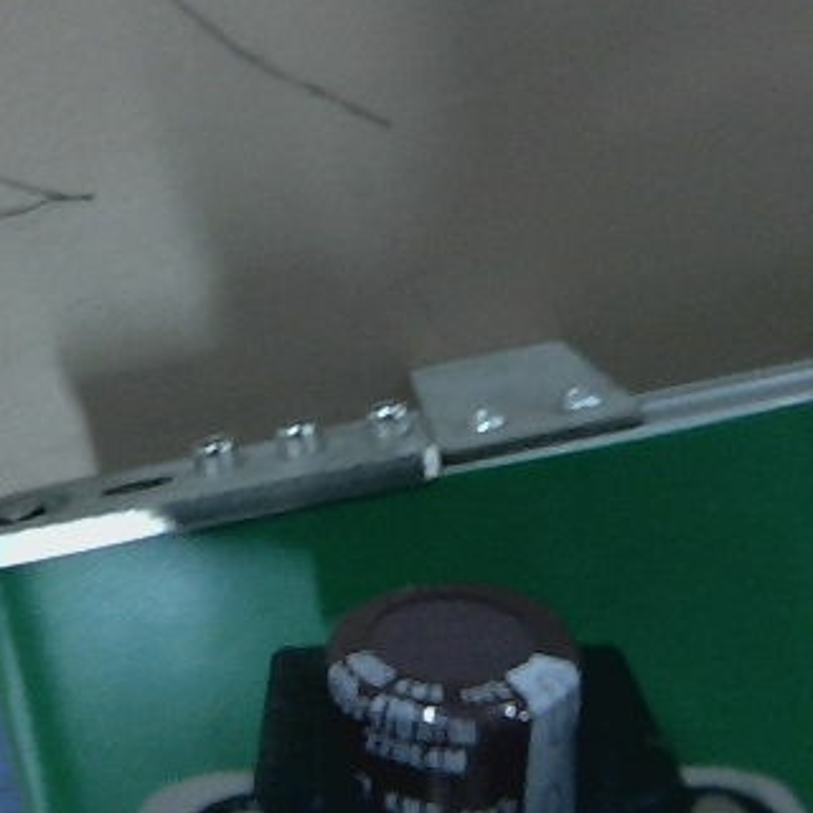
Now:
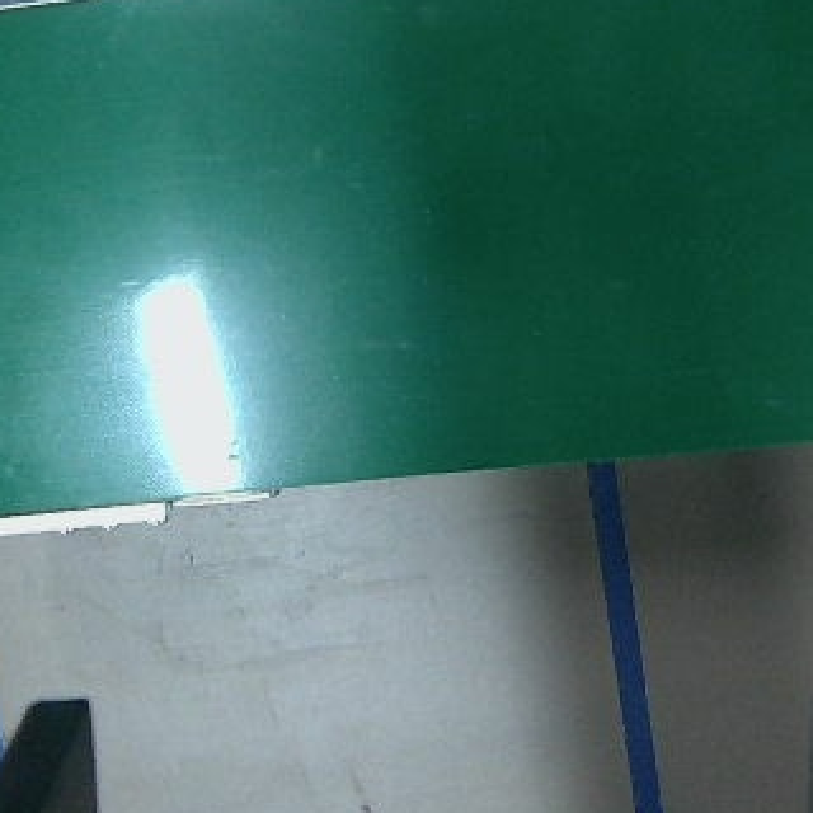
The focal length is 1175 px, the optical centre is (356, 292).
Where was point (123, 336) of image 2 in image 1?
out of view
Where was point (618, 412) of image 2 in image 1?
out of view
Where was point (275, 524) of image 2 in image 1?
out of view
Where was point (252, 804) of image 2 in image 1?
out of view
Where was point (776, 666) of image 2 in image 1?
out of view
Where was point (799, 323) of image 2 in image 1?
out of view
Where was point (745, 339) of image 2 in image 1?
out of view
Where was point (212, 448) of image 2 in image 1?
out of view
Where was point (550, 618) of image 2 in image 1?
out of view
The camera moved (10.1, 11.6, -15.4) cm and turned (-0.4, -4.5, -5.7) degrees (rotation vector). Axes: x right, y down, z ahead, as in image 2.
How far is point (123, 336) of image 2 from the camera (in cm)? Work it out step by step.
Same point in image 1: out of view, so can't triangulate
Depth by eye ≈ 35.9 cm
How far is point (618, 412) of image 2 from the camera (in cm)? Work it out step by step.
Same point in image 1: out of view, so can't triangulate
Depth by eye ≈ 35.4 cm
